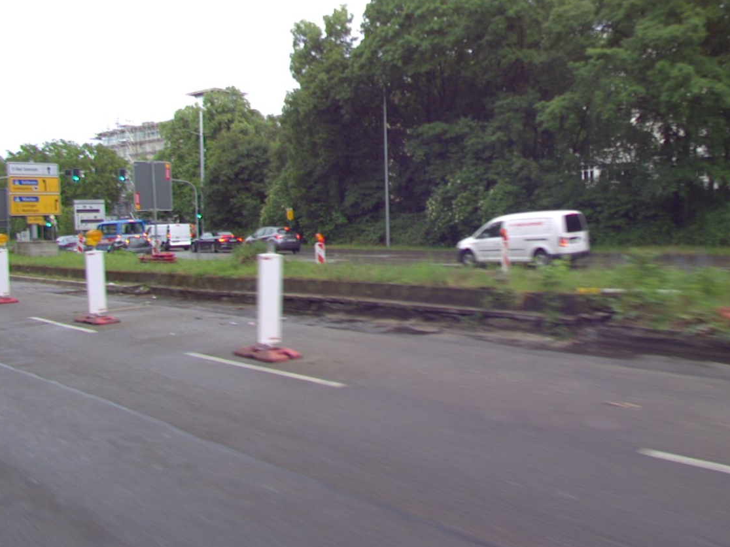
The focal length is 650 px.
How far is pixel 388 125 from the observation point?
46037 mm

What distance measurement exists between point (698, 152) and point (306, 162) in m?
32.2

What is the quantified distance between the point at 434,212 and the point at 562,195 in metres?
7.60

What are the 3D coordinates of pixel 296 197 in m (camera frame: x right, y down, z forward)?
(-4.75, -5.32, 46.81)

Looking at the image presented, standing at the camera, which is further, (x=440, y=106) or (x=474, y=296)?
(x=440, y=106)

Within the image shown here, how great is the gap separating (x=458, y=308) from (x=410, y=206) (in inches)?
1300

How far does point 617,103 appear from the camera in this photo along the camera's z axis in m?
24.2

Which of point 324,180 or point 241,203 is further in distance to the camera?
point 241,203

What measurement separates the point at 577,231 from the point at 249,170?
4130 centimetres

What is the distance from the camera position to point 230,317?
13547 mm

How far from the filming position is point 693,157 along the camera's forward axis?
85.1 ft

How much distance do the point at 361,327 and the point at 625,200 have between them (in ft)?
71.4

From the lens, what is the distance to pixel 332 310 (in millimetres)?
12972

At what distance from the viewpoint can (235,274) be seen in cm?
1726

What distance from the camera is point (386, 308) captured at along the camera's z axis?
1184 cm

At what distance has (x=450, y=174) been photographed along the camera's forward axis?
37726mm

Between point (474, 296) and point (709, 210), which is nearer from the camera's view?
point (474, 296)

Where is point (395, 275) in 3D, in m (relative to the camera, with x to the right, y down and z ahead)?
(0.68, 0.04, 14.24)

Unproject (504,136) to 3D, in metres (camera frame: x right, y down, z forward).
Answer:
(7.33, -7.03, 33.58)

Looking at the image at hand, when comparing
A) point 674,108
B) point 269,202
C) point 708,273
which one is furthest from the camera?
point 269,202

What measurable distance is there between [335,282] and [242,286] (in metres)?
3.15

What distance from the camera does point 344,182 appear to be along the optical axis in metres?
47.3

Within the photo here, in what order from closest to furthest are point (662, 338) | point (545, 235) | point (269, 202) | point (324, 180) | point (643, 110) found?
point (662, 338), point (545, 235), point (643, 110), point (324, 180), point (269, 202)
